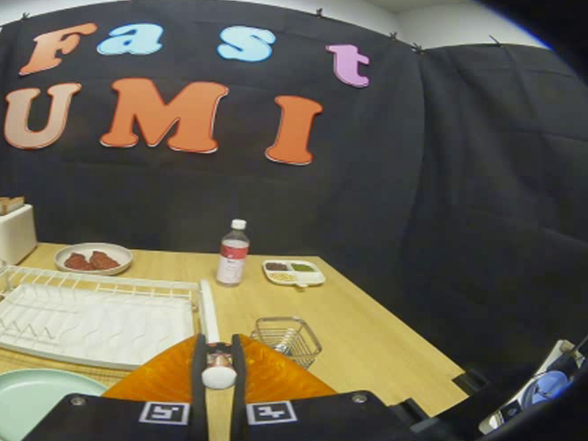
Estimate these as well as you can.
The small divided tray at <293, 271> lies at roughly 752 millimetres from the camera.
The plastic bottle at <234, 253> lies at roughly 601 millimetres from the camera.
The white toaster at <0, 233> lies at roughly 392 millimetres from the camera.
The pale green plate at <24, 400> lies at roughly 154 millimetres from the camera.
